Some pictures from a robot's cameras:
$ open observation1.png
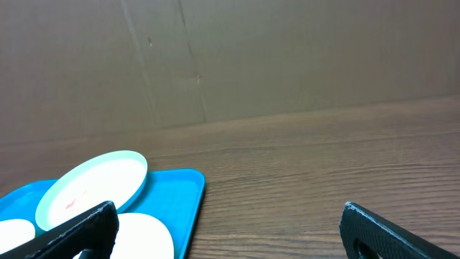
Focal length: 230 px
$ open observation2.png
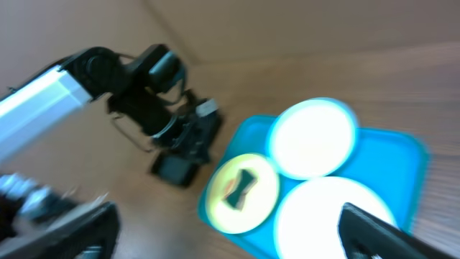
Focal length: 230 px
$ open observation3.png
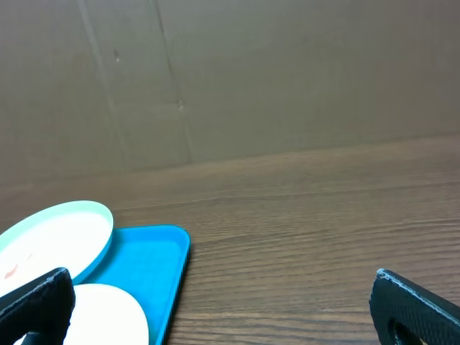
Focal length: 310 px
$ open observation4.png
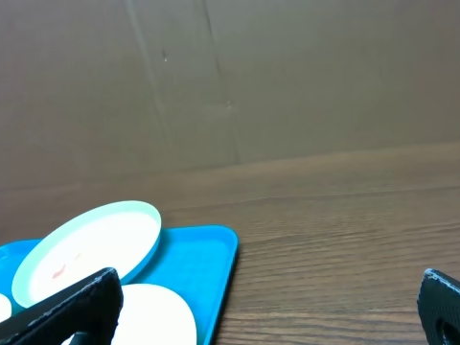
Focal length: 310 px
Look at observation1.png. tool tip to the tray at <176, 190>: 13 inches
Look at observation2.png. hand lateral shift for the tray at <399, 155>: Right 12 inches
